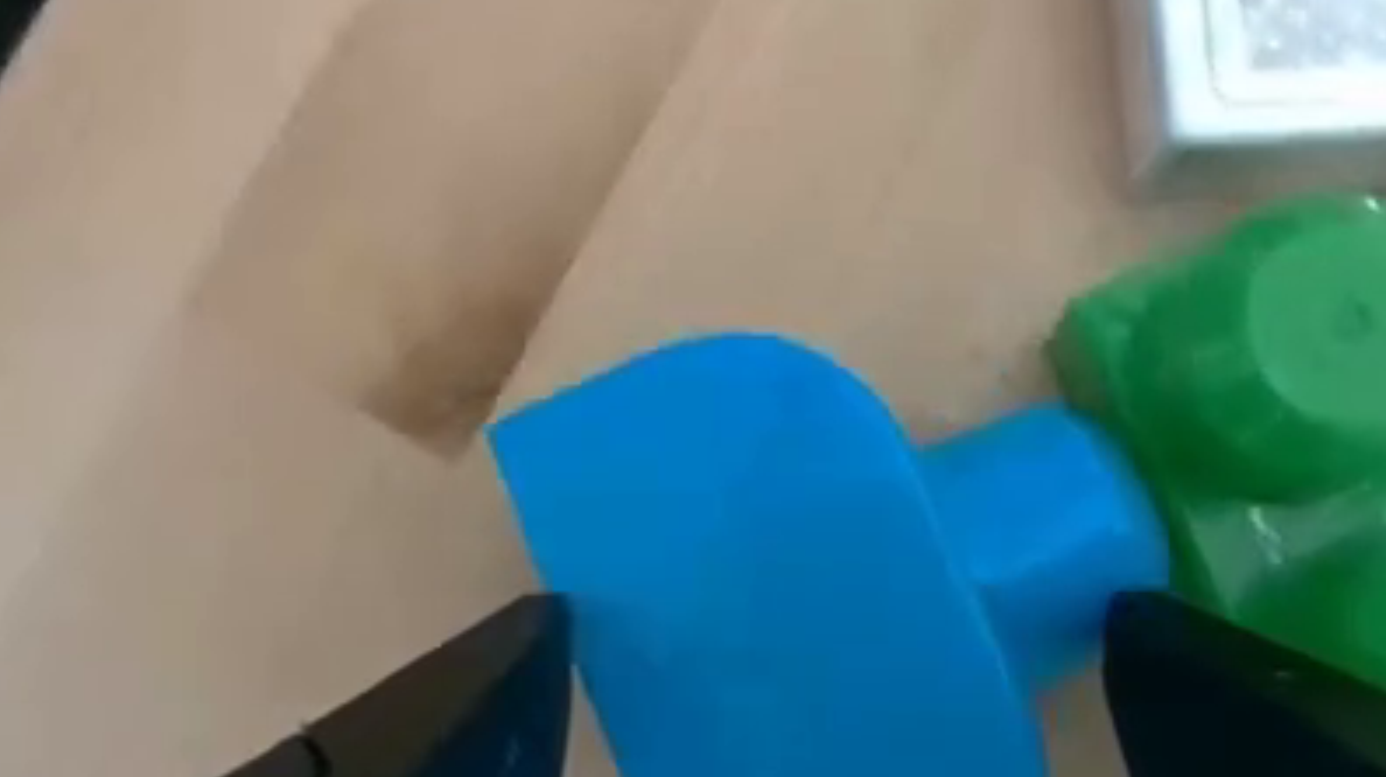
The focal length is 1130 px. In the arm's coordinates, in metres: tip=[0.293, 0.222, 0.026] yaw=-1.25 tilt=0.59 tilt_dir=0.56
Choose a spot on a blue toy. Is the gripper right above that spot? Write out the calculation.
Blue toy: at (806, 649)
Going straight down, the gripper lands at: (834, 637)
Error right in the image ≈ -0.003 m
Error up in the image ≈ -0.001 m
Image right, in the arm's axes = (cos(yaw), sin(yaw)) = (cos(-1.25), sin(-1.25)) = (0.315, -0.949)
Image up, in the arm's axes = (-sin(yaw), cos(yaw)) = (0.949, 0.315)
Move = error right × image right + error up × image up = -0.003 × (0.315, -0.949) + (-0.001) × (0.949, 0.315) = (-0.002, 0.003) m
Goal = tip + move = (0.293, 0.222) + (-0.002, 0.003) = (0.291, 0.225) m
Distance to move = √((-0.002)² + 0.003²) = 0.004 m
Lined up (within 0.02 m)? 0.004 < 0.02, so yes
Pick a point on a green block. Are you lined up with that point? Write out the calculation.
Green block: at (1356, 474)
Going straight down, the gripper lands at: (834, 637)
Error right in the image ≈ 0.047 m
Error up in the image ≈ 0.014 m
Image right, in the arm's axes = (cos(yaw), sin(yaw)) = (cos(-1.25), sin(-1.25)) = (0.315, -0.949)
Image up, in the arm's axes = (-sin(yaw), cos(yaw)) = (0.949, 0.315)
Move = error right × image right + error up × image up = 0.047 × (0.315, -0.949) + 0.014 × (0.949, 0.315) = (0.028, -0.040) m
Goal = tip + move = (0.293, 0.222) + (0.028, -0.040) = (0.321, 0.182) m
Distance to move = √(0.028² + (-0.040)²) = 0.049 m
Lined up (within 0.02 m)? 0.049 ≥ 0.02, so no
